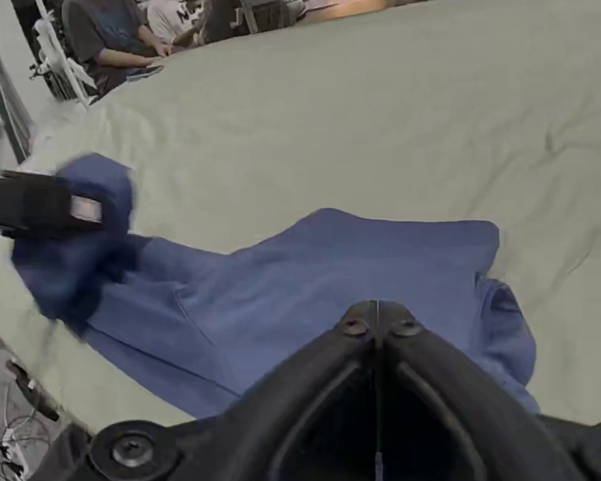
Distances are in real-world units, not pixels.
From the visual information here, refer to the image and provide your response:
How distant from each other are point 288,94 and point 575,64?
45.1cm

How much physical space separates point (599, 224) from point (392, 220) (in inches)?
6.50

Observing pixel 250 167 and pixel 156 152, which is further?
pixel 156 152

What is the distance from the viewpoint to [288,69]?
659mm

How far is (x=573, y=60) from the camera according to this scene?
339 mm

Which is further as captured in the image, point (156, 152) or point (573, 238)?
point (156, 152)

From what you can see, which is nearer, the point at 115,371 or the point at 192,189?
the point at 115,371

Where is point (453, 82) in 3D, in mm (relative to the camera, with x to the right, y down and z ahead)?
(202, -208, 407)

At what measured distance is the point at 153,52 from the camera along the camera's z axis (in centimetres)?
155.3

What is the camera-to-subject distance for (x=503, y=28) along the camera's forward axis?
0.491 metres

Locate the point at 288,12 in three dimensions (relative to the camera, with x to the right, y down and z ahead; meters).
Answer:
(-0.109, -1.181, 1.609)

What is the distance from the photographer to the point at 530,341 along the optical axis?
0.167 meters

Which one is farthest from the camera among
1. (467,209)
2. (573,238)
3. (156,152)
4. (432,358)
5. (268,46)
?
(268,46)

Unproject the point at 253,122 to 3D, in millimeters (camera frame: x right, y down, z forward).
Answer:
(-75, -175, 518)

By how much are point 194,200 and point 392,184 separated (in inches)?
9.18

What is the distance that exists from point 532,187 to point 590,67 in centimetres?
26.6

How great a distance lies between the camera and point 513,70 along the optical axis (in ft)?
1.234

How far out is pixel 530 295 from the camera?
195mm

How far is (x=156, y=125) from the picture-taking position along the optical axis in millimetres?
662

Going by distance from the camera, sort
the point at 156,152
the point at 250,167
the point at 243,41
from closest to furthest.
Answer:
the point at 250,167 < the point at 156,152 < the point at 243,41

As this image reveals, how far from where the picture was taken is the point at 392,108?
40.9 centimetres

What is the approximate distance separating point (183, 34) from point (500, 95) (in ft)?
6.517

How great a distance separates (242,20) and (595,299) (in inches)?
70.74
